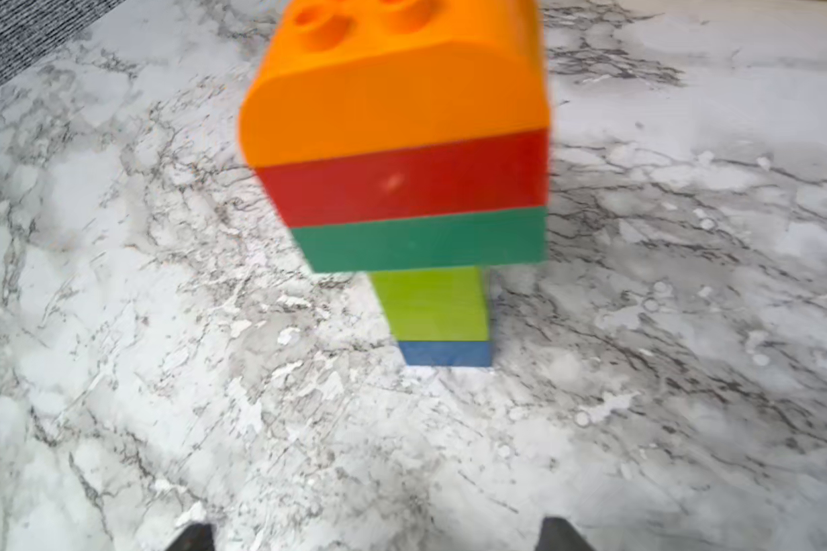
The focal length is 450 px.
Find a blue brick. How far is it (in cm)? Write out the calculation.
Location: (425, 354)
Opposite edges: (402, 353), (491, 353)
Span in pixels = 491 - 402 = 89 px
Real span ≈ 3.2 cm
Distance = focal length · real span / span in pixels = 450 · 3.2 / 89 = 16.2 cm
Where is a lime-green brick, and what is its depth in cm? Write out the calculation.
Location: (435, 301)
Opposite edges: (382, 308), (485, 303)
Span in pixels = √((485 - 382)² + (308 - 303)²) = 103 px
Real span ≈ 3.1 cm
Distance = focal length · real span / span in pixels = 450 · 3.1 / 103 = 13.5 cm
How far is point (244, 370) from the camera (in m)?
0.197
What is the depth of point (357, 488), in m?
0.157
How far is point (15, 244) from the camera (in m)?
0.306
